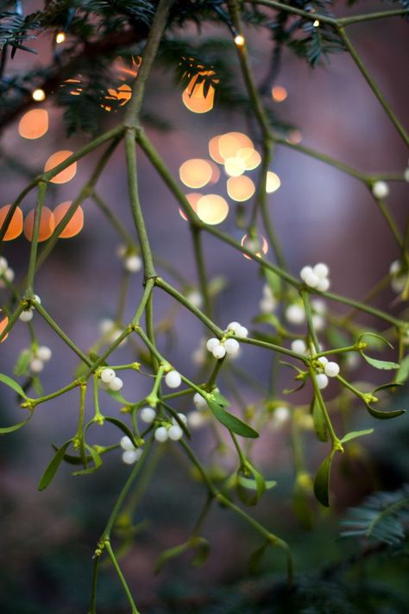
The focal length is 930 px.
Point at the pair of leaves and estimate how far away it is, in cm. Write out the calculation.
Location: (327, 468)
Edge pixels: (316, 498), (355, 431)
Apparent size = √((355 - 316)² + (498 - 431)²) = 78 px
Real size ≈ 3.9 cm
Depth = focal length · real size / apparent size = 930 · 3.9 / 78 = 46.5 cm
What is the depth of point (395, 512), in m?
0.612
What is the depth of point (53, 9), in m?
0.537
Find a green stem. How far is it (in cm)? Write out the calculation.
Location: (35, 237)
Edge pixels: (28, 295), (42, 181)
Apparent size = √((42 - 28)² + (295 - 181)²) = 115 px
Real size ≈ 6.4 cm
Depth = focal length · real size / apparent size = 930 · 6.4 / 115 = 51.8 cm
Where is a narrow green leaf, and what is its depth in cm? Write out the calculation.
Location: (53, 466)
Edge pixels: (39, 490), (69, 439)
Apparent size = √((69 - 39)² + (490 - 439)²) = 59 px
Real size ≈ 2.9 cm
Depth = focal length · real size / apparent size = 930 · 2.9 / 59 = 45.7 cm
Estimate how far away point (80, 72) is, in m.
0.595
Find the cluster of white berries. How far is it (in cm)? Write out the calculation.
Location: (227, 343)
Edge pixels: (211, 353), (244, 326)
Apparent size = √((244 - 211)² + (353 - 326)²) = 43 px
Real size ≈ 2.1 cm
Depth = focal length · real size / apparent size = 930 · 2.1 / 43 = 45.4 cm
